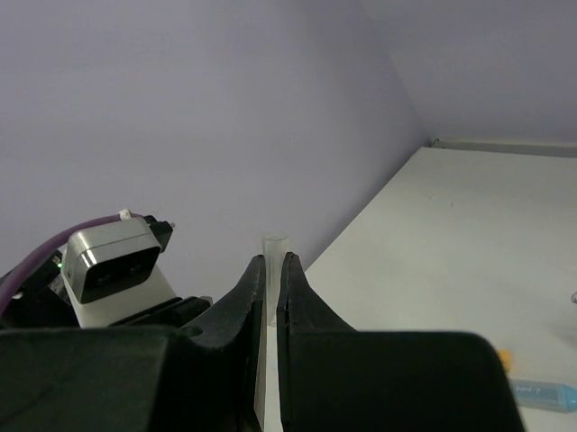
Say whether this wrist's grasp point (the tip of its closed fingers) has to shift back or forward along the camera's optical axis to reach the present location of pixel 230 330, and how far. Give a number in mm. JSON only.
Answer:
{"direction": "back", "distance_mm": 74}

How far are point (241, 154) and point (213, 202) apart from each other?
0.10 metres

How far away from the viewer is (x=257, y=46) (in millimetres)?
623

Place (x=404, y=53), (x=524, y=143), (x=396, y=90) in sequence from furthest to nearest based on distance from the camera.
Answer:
(x=396, y=90) → (x=404, y=53) → (x=524, y=143)

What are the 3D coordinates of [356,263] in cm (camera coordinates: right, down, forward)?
(12.2, 8.3, 65.8)

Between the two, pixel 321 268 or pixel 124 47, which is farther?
pixel 321 268

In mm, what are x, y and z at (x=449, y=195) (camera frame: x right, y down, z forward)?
(286, -41, 636)

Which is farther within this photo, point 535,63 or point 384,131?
point 384,131

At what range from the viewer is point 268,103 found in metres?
0.65

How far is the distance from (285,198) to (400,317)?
0.32 m

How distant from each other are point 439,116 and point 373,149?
5.86 inches

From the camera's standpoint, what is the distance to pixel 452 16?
55.3 centimetres

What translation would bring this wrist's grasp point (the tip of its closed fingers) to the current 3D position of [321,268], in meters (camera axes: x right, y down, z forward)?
(0.067, 0.081, 0.562)

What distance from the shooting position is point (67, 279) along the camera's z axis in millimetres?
208

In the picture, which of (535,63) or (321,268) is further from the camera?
(321,268)

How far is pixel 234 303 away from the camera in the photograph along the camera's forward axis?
9.4 centimetres

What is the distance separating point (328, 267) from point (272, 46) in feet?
1.39

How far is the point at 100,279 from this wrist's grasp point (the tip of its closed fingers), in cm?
11.2

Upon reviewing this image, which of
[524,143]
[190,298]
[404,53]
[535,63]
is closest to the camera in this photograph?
[190,298]

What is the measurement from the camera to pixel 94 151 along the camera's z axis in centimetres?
54.8

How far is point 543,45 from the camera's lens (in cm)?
48.5

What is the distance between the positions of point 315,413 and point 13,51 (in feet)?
2.08

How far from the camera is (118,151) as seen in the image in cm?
56.5

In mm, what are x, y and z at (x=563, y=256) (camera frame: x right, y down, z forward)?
(339, 48, 436)

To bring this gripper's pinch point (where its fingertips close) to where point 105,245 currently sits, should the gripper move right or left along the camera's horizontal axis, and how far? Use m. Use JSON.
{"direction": "left", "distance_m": 0.094}

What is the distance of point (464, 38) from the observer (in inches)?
22.22

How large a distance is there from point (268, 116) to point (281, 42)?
133 millimetres
